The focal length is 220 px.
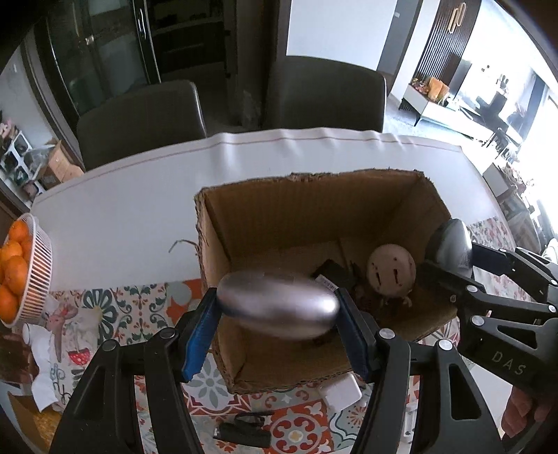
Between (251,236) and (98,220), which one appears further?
(98,220)

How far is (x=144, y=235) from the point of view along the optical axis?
302 millimetres

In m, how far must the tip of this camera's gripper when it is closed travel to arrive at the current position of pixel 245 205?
0.087

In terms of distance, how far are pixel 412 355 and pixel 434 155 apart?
61.8 cm

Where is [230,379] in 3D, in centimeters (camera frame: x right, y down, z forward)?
(-2.7, 8.3, 10.4)

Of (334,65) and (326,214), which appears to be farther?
(334,65)

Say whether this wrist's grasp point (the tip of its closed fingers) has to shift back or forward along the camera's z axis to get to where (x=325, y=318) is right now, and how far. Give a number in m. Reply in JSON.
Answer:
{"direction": "back", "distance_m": 0.036}

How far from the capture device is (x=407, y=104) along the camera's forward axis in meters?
1.837

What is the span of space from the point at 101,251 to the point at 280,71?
0.594 metres

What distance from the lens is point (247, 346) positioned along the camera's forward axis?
0.755 feet

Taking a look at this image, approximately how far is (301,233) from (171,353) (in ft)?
0.697

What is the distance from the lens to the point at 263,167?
0.374m

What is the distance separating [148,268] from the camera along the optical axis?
279 millimetres

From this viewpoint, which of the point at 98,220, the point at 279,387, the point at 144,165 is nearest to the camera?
the point at 279,387

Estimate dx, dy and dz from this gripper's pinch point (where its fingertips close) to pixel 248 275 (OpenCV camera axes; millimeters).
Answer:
(-13, -16, -28)

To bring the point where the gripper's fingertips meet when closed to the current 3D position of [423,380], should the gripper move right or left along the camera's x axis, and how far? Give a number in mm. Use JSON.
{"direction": "right", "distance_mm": 59}

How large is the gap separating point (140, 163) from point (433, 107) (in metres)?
2.636

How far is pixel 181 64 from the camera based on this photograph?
196.8 centimetres

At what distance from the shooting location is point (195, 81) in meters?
1.913

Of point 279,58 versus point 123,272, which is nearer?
point 123,272

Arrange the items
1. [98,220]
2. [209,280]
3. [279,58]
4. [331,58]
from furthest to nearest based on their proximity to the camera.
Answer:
1. [331,58]
2. [279,58]
3. [98,220]
4. [209,280]

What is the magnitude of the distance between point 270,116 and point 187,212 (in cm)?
41.1

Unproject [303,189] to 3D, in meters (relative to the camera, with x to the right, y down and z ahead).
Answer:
(0.023, -0.041, 0.181)

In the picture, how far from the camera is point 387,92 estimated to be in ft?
6.999

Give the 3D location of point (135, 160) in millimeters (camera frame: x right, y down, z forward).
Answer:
(-309, -169, 374)

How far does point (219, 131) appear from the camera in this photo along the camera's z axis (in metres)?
1.474

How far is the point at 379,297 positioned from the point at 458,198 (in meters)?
0.391
